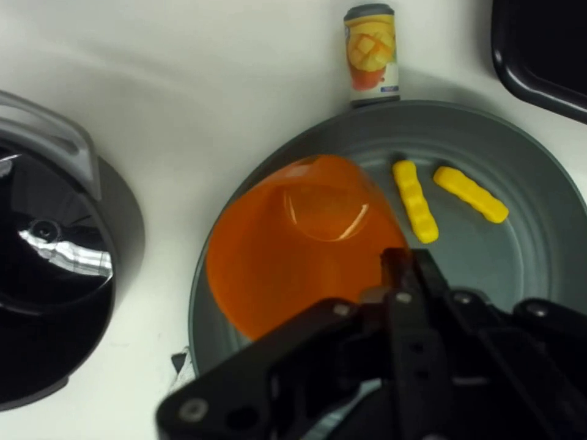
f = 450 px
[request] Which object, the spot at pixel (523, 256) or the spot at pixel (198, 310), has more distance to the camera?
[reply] The spot at pixel (523, 256) sits farther back.
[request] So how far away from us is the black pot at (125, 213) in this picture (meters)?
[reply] Somewhere near 0.230 m.
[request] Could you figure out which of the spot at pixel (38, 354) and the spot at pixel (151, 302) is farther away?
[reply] The spot at pixel (151, 302).
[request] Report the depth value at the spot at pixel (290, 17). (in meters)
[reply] 0.247 m, roughly.
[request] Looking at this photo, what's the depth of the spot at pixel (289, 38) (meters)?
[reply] Somewhere near 0.249 m.
